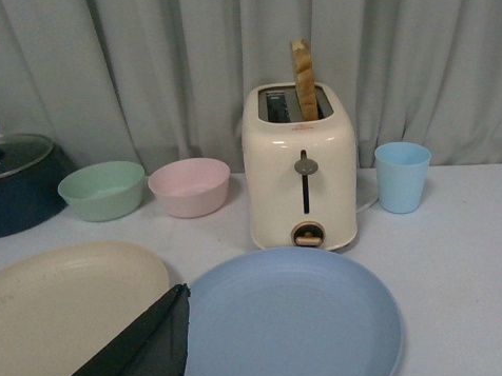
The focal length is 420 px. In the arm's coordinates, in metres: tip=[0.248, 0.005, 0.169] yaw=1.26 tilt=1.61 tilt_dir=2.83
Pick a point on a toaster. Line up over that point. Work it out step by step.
Toaster: pixel (298, 160)
Going straight down, the gripper lands: below the picture
Gap right in the picture ≈ -0.024 m
Gap up in the picture ≈ 0.335 m
Picture right, in the arm's axes = (cos(yaw), sin(yaw)) = (cos(1.26), sin(1.26)) = (0.306, 0.952)
Picture up, in the arm's axes = (-sin(yaw), cos(yaw)) = (-0.952, 0.306)
Move = gap right × picture right + gap up × picture up = -0.024 × (0.306, 0.952) + 0.335 × (-0.952, 0.306) = (-0.326, 0.080) m
Goal = tip + move = (0.248, 0.005) + (-0.326, 0.080) = (-0.078, 0.085) m
Distance to move = √((-0.326)² + 0.080²) = 0.336 m
Lined up already (within 0.02 m)? 0.336 ≥ 0.02, so no
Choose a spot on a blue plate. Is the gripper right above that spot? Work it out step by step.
Blue plate: pixel (295, 339)
Going straight down, the gripper lands: below the picture
Gap right in the picture ≈ -0.030 m
Gap up in the picture ≈ 0.217 m
Picture right, in the arm's axes = (cos(yaw), sin(yaw)) = (cos(1.26), sin(1.26)) = (0.306, 0.952)
Picture up, in the arm's axes = (-sin(yaw), cos(yaw)) = (-0.952, 0.306)
Move = gap right × picture right + gap up × picture up = -0.030 × (0.306, 0.952) + 0.217 × (-0.952, 0.306) = (-0.216, 0.038) m
Goal = tip + move = (0.248, 0.005) + (-0.216, 0.038) = (0.032, 0.043) m
Distance to move = √((-0.216)² + 0.038²) = 0.219 m
Lined up (within 0.02 m)? 0.219 ≥ 0.02, so no
